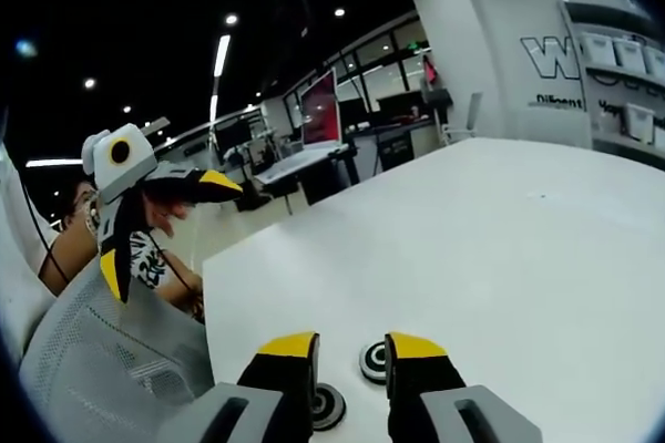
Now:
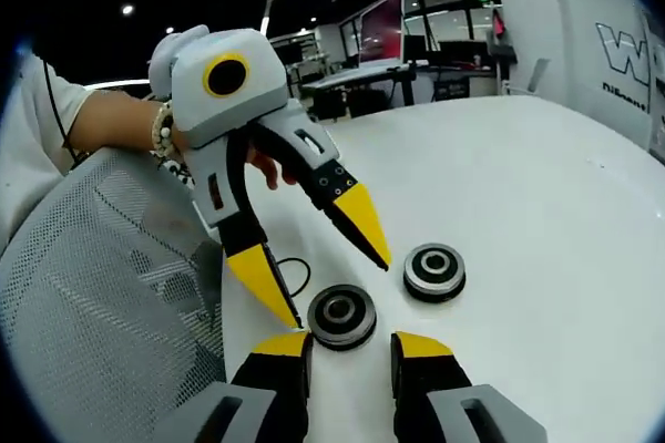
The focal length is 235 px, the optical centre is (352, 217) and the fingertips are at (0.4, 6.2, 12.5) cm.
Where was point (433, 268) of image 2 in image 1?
[383, 359]
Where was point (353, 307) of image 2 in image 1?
[324, 400]
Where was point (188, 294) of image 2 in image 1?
[178, 389]
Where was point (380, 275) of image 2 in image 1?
[343, 371]
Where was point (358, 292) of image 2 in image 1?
[327, 388]
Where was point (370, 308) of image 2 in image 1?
[338, 398]
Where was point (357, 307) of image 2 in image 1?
[327, 400]
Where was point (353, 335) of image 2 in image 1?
[329, 420]
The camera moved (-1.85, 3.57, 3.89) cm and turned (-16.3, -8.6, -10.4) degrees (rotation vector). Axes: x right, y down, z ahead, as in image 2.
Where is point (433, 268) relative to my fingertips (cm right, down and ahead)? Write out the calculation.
Same point in image 1: (383, 359)
Lens distortion: too large to triangulate
Estimated depth ≈ 14.4 cm
Right of the camera ≈ 5.3 cm
Down from the camera ≈ 3.3 cm
Offset = (right, down, depth) - fingertips = (5.3, 3.3, 14.4) - (0.4, 6.2, 12.5) = (4.9, -2.9, 1.9) cm
Would the fingertips close on that exact spot? no
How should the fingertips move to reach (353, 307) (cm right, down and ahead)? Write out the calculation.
Same point in image 1: (324, 400)
Lens distortion: too large to triangulate
Estimated depth ≈ 13.2 cm
Right of the camera ≈ 0.1 cm
Down from the camera ≈ 5.3 cm
Offset = (right, down, depth) - fingertips = (0.1, 5.3, 13.2) - (0.4, 6.2, 12.5) = (-0.3, -0.9, 0.7) cm
Would the fingertips close on that exact spot? maybe
